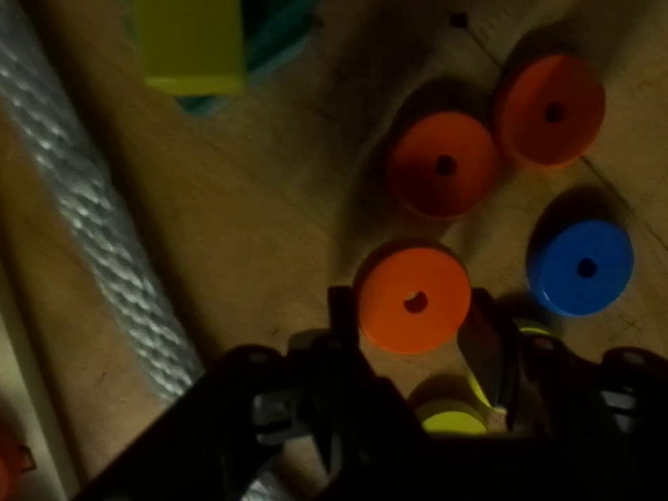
Looking at the blue disc at (x=582, y=263), how wide is it?
=> 3.7 cm
Looking at the orange disc at (x=551, y=98), how wide is it?
=> 3.5 cm
